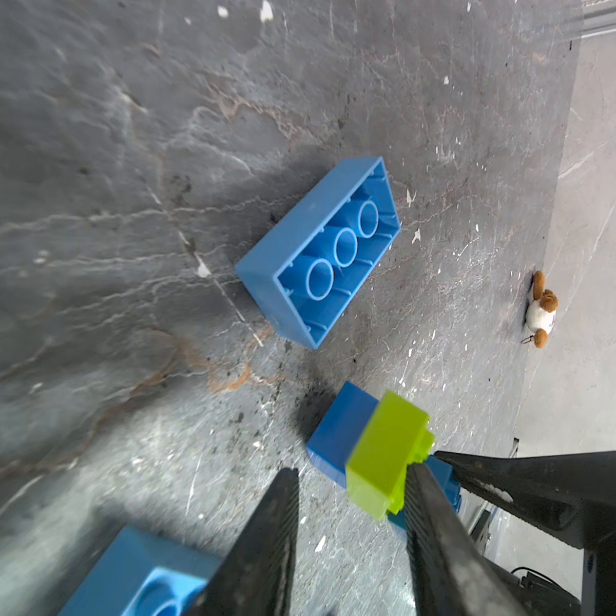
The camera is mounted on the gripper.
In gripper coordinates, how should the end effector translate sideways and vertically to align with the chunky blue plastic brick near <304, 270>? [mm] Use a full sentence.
Move the gripper 15 millimeters to the left and 45 millimeters up.
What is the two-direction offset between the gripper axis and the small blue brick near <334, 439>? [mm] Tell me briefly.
Shift 8 millimeters to the left and 33 millimeters down.
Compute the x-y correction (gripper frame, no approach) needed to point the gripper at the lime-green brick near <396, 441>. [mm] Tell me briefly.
Move 18 millimeters to the right and 22 millimeters down.
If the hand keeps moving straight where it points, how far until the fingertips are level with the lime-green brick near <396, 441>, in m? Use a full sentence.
The approach-axis offset between the TCP and the lime-green brick near <396, 441> is 0.035 meters.
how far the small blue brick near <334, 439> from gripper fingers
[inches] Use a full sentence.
Measured from the fingertips, the small blue brick near <334, 439> is 2.2 inches away.
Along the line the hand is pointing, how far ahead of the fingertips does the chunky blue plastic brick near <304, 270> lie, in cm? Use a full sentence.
For the fingertips to be even with the chunky blue plastic brick near <304, 270>, the arm must advance 3.8 centimeters.
